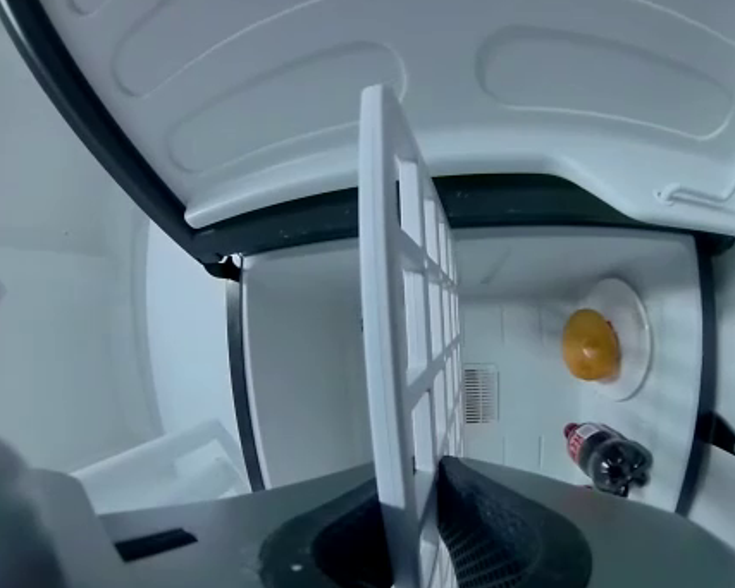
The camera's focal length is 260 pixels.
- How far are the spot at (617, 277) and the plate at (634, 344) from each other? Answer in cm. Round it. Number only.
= 8
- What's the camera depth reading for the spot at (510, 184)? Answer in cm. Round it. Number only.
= 11
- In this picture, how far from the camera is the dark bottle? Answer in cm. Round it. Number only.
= 15
